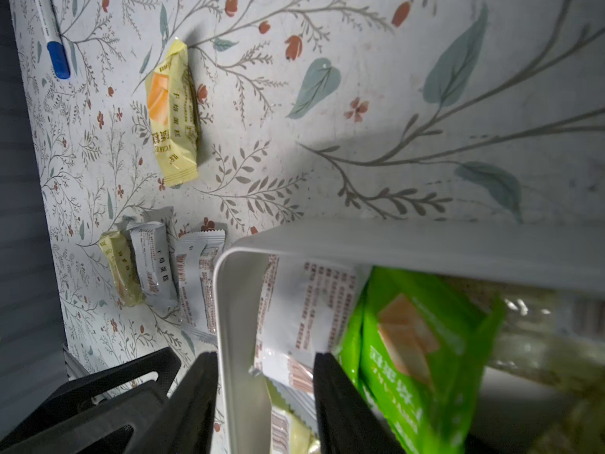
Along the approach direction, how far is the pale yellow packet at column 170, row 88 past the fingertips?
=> Close to 13.1cm.
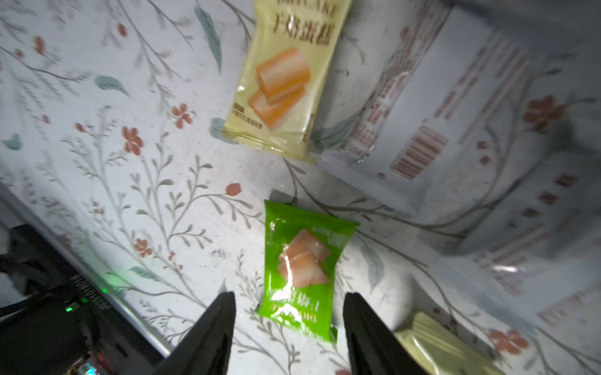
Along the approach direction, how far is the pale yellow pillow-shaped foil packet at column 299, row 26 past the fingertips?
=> Close to 4.0cm.
